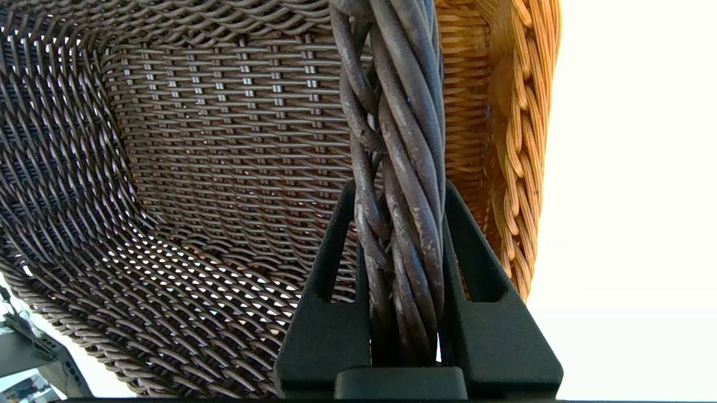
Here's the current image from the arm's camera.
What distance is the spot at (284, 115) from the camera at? 21.2 centimetres
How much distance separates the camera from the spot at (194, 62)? 22.5 centimetres
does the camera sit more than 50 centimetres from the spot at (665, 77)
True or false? false
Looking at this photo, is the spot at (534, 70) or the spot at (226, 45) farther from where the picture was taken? the spot at (226, 45)
